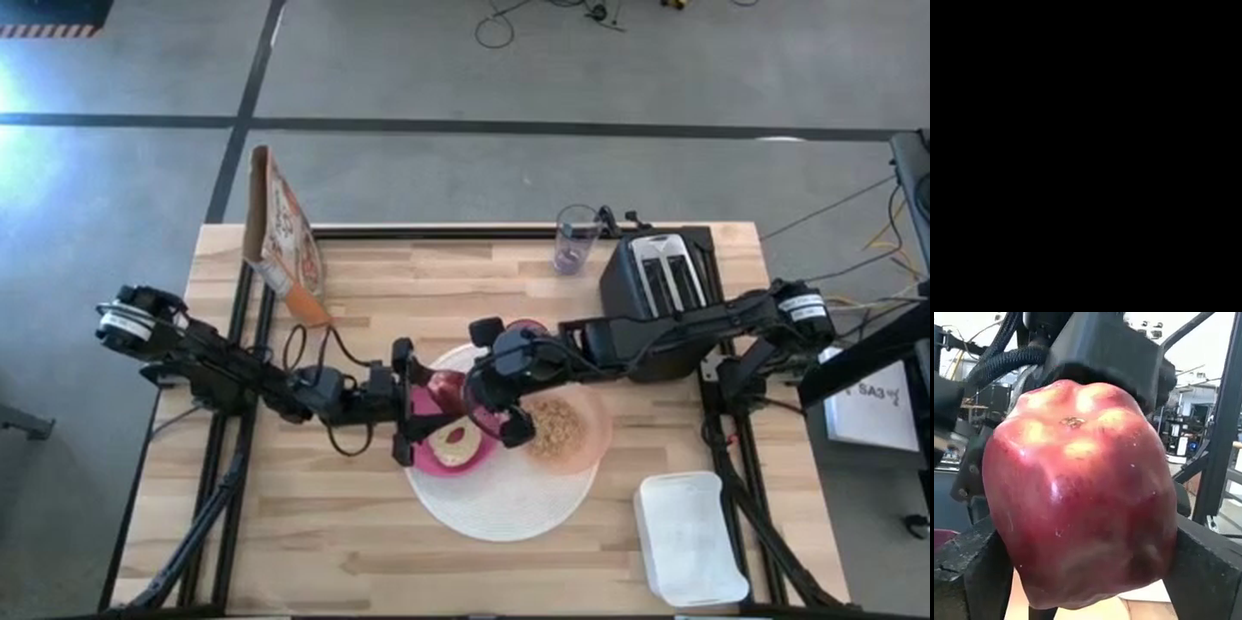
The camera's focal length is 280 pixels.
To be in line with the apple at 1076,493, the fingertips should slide 5 millimetres to the left.
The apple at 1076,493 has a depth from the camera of 64 millimetres.
